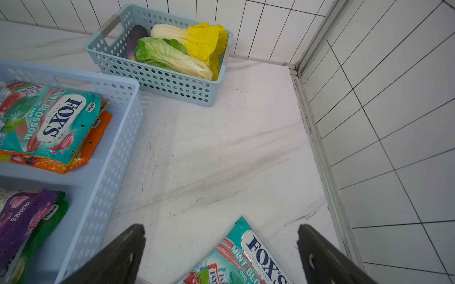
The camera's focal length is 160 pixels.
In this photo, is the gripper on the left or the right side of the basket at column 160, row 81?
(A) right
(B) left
(A) right
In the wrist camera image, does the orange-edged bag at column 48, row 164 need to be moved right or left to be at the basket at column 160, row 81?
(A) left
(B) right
(B) right
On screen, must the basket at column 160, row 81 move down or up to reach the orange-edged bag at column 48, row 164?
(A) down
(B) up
(A) down
